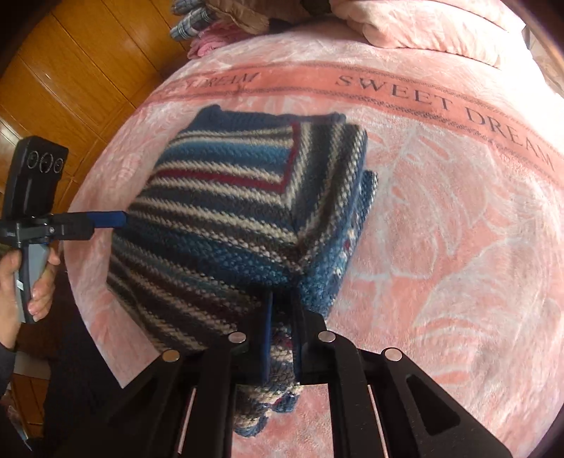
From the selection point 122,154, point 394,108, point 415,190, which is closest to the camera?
point 415,190

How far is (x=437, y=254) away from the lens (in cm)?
15.4

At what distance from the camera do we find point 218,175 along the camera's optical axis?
17.1 cm

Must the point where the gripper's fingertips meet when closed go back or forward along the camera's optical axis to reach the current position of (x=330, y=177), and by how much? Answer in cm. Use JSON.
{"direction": "forward", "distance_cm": 2.2}

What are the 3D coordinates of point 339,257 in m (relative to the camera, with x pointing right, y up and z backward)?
(0.035, -0.011, -0.130)

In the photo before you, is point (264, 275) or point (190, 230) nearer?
point (264, 275)

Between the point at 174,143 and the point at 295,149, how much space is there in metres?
0.149

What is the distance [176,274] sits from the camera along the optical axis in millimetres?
144

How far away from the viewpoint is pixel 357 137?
0.519 ft

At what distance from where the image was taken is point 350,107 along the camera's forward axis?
0.797 ft

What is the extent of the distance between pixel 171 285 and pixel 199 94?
1.529 feet

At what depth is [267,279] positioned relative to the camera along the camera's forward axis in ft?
0.419

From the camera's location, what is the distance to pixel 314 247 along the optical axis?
12.9 centimetres

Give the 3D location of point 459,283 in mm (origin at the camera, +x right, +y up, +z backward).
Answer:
(154, -38, -138)

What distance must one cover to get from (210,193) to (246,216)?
0.043 metres

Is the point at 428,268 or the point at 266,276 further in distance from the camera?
the point at 428,268

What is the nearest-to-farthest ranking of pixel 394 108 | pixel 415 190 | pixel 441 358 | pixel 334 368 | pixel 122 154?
1. pixel 334 368
2. pixel 441 358
3. pixel 415 190
4. pixel 394 108
5. pixel 122 154

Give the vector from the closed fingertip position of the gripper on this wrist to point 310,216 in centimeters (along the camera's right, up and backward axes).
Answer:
(1.7, 5.2, -1.1)

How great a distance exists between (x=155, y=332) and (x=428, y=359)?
0.215 meters

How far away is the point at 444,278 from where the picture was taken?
145mm

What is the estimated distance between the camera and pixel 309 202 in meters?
0.146

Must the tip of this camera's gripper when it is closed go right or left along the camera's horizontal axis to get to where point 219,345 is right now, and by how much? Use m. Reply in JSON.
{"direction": "left", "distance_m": 0.025}

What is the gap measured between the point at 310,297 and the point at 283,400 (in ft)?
0.242

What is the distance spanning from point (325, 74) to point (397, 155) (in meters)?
0.229

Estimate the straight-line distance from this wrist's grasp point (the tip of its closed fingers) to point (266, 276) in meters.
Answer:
0.018

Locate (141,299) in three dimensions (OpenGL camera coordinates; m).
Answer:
(-0.119, -0.050, -0.148)
